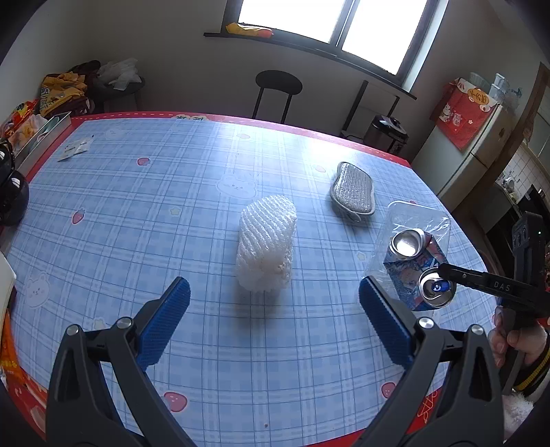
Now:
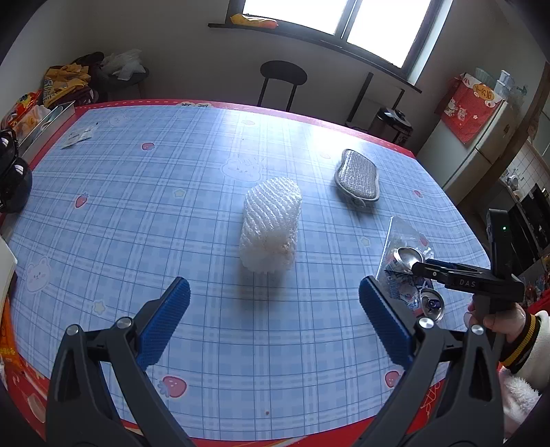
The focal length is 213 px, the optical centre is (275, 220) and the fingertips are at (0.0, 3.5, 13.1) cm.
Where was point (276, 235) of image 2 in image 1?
[272, 256]
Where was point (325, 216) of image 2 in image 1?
[321, 232]
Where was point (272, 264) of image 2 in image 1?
[268, 284]
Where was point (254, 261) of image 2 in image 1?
[250, 281]
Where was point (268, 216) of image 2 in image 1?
[263, 237]
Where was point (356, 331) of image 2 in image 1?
[352, 345]
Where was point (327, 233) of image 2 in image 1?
[323, 250]
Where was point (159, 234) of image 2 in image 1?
[156, 253]
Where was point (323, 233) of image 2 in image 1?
[319, 250]
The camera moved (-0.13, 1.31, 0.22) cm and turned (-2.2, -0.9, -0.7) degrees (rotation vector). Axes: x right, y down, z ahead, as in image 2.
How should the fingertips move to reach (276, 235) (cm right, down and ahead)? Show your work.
Same point in image 1: (272, 256)
Lens distortion: too large to triangulate
Depth by eye ≈ 21.1 cm
Right of the camera = (x - centre x) × depth / focal length = (276 - 275) × 21.1 / 213 = 0.1 cm
Down from the camera = (y - centre y) × depth / focal length = (235 - 220) × 21.1 / 213 = 1.5 cm
From the fingertips = (right, down, depth) - fingertips = (0.1, 1.5, 21.1) - (0.0, 3.5, 13.1) = (0.1, -2.0, 8.0) cm
Would the fingertips close on that exact spot? no
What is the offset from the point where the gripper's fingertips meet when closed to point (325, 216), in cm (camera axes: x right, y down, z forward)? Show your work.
Same point in image 1: (321, 232)
Lens distortion: small
Corrected for the turn = (321, 232) rotated by (2.2, 0.9, 0.7) degrees = (324, 224)
Parallax in y = 224 - 216 = 8 px, too small to triangulate
Depth by eye ≈ 31.9 cm
Right of the camera ≈ 7.6 cm
Down from the camera ≈ -0.7 cm
From the fingertips = (right, down, depth) - fingertips = (7.6, -0.7, 31.9) - (0.0, 3.5, 13.1) = (7.6, -4.2, 18.8) cm
Would the fingertips close on that exact spot? no
